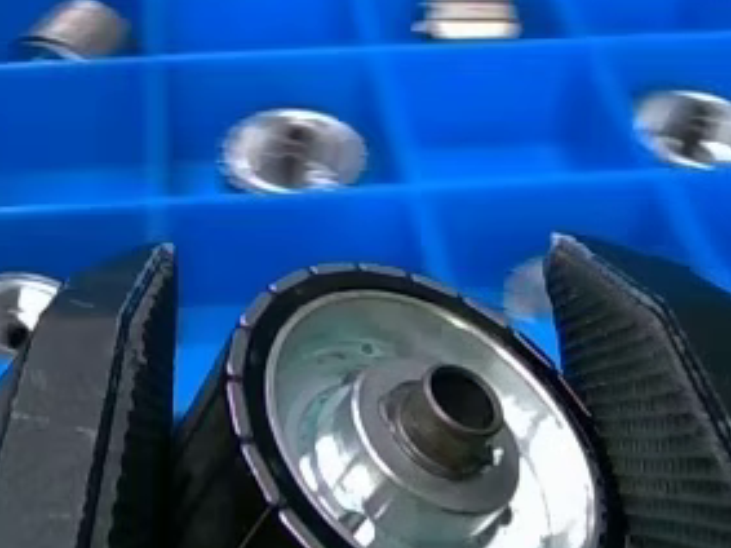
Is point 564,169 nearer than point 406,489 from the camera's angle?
No

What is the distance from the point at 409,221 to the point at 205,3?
98 millimetres

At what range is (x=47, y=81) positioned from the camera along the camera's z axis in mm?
231

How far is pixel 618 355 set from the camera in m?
0.09

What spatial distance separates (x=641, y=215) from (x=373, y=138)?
0.06 m

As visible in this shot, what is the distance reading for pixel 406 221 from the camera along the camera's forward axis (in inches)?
8.55

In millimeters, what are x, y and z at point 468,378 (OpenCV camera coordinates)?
(8, 8, 81)

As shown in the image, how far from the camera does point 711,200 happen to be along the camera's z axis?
0.766ft

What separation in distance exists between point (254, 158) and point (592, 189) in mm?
75

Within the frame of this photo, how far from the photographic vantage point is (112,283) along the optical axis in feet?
0.28

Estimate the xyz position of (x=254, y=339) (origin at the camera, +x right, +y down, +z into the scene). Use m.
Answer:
(-0.009, 0.005, 0.082)

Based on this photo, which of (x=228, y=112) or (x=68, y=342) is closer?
(x=68, y=342)

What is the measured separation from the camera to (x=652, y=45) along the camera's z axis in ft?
0.86

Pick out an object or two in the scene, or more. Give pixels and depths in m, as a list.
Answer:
- metal roller (399, 538): 0.076 m

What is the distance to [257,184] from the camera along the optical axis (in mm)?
231

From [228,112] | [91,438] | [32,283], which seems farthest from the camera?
[228,112]

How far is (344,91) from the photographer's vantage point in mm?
250

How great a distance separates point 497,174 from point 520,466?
183 mm
